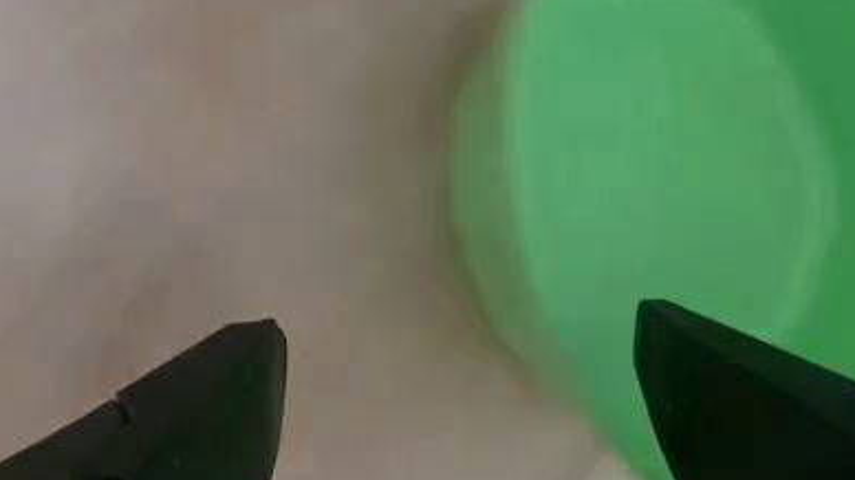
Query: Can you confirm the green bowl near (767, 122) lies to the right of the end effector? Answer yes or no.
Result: Yes
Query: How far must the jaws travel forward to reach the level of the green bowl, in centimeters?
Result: Approximately 5.5 centimeters
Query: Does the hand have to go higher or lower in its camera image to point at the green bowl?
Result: Up
